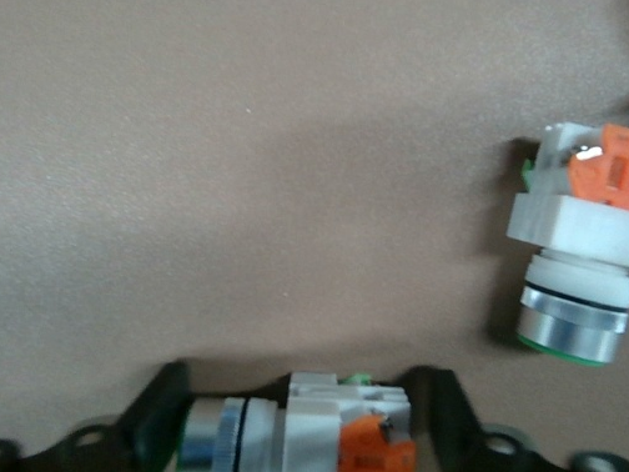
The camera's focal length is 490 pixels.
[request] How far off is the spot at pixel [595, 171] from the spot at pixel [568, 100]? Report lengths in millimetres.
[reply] 37
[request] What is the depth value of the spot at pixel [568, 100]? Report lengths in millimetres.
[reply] 141
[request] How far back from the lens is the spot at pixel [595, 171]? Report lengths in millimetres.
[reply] 116
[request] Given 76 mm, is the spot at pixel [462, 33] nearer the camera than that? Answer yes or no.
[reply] No
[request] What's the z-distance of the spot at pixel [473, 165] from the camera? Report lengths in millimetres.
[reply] 144
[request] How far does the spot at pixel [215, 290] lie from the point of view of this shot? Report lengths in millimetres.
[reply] 148
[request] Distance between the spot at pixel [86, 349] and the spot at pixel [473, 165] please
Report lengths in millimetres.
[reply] 130
